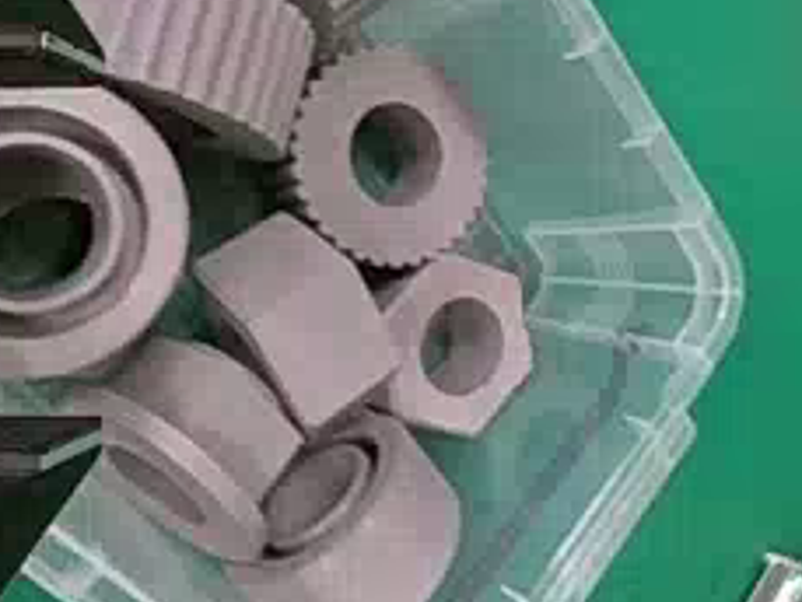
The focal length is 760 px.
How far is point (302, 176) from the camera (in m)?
0.33
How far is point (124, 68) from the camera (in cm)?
24.7
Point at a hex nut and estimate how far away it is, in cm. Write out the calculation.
Pixel: (285, 288)
Edge pixels: (244, 236), (366, 398)
Apparent size = √((366 − 244)² + (398 − 236)²) = 203 px
Real size ≈ 8.5 cm
Distance = focal length × real size / apparent size = 760 × 8.5 / 203 = 31.8 cm
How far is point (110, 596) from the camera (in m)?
0.22
